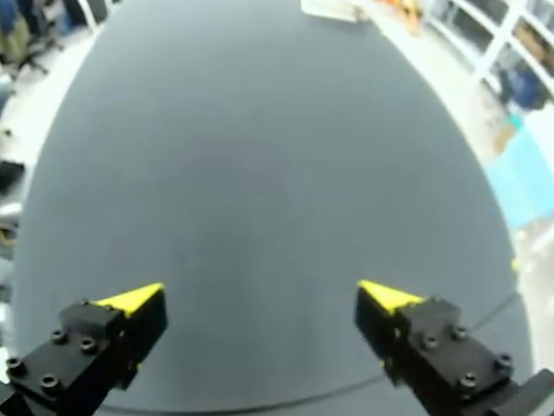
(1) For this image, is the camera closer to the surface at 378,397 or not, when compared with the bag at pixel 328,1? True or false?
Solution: True
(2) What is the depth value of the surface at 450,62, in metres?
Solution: About 2.108 metres
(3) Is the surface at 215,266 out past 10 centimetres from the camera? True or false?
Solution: True
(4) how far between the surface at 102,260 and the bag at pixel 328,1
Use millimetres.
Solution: About 700 millimetres
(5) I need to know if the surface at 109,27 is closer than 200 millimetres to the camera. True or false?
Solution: False
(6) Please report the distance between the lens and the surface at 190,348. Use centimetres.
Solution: About 20.5 centimetres
